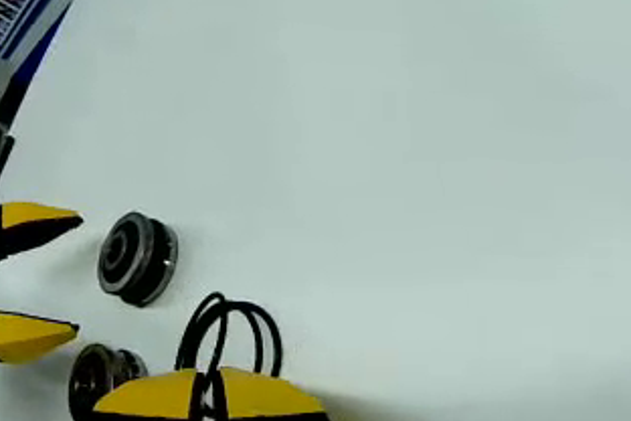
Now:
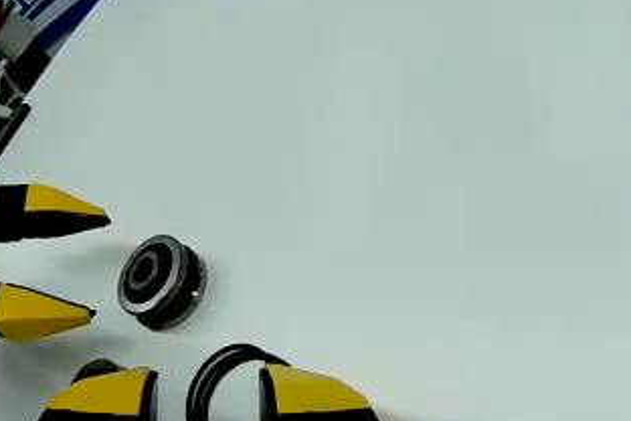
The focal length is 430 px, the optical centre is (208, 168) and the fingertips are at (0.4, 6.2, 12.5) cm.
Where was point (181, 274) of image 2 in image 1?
[148, 245]
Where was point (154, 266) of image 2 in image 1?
[123, 243]
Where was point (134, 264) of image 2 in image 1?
[107, 247]
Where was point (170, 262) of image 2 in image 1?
[137, 236]
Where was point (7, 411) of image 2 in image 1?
out of view
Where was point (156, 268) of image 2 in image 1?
[125, 245]
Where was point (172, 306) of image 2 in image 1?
[146, 278]
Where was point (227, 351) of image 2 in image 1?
[204, 307]
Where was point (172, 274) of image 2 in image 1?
[140, 247]
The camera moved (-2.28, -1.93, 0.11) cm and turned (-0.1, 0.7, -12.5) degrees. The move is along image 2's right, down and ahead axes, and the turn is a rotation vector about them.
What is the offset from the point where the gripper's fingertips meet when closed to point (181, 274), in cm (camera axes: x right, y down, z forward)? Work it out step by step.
Same point in image 1: (148, 245)
Lens distortion: small
Without the rotation = (148, 245) rotated by (0.1, -0.7, 12.5) degrees = (127, 229)
Shift in x = 127 - 181 = -54 px
Pixels from centre = 127 - 208 = -81 px
Depth = (focal length * move right - pixels from centre * move ahead) / shift = (430 * (-2.28) - (-81) * 0.11) / (-54) = (-980.4 - (-8.91)) / (-54) = -971.49 / (-54) = 18.0 cm
Right of the camera = (x - centre x) * depth / focal length = (181 - 208) * 18.0 / 430 = -1.1 cm
Down from the camera = (y - centre y) * depth / focal length = (274 - 168) * 18.0 / 430 = 4.4 cm
Offset = (right, down, depth) - fingertips = (-1.1, 4.4, 18.0) - (0.4, 6.2, 12.5) = (-1.5, -1.8, 5.5) cm
Between the fingers? no
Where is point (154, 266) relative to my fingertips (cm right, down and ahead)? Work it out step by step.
Same point in image 1: (123, 243)
Lens distortion: small
Without the rotation = (123, 243) rotated by (0.1, -0.7, 12.5) degrees = (103, 222)
Shift in x = 103 - 154 = -51 px
Pixels from centre = 103 - 208 = -105 px
Depth = (focal length * move right - pixels from centre * move ahead) / shift = (430 * (-2.28) - (-105) * 0.11) / (-51) = (-980.4 - (-11.55)) / (-51) = -968.85 / (-51) = 19.0 cm
Right of the camera = (x - centre x) * depth / focal length = (154 - 208) * 19.0 / 430 = -2.4 cm
Down from the camera = (y - centre y) * depth / focal length = (266 - 168) * 19.0 / 430 = 4.3 cm
Offset = (right, down, depth) - fingertips = (-2.4, 4.3, 19.0) - (0.4, 6.2, 12.5) = (-2.8, -1.9, 6.5) cm
Between the fingers? no
